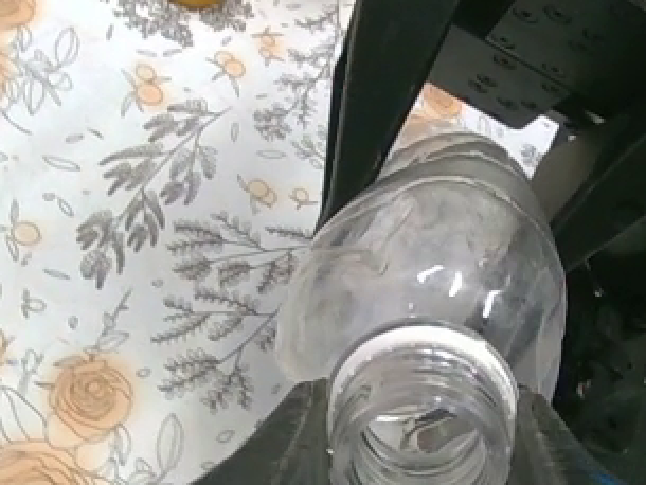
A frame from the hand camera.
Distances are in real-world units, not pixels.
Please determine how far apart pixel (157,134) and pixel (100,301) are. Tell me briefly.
Straight line: 84mm.
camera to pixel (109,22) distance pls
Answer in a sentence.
The depth is 380mm.
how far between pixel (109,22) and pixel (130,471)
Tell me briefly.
~198mm
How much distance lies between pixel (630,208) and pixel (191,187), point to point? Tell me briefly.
Around 203mm.
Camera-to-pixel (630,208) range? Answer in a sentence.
That's 198mm.
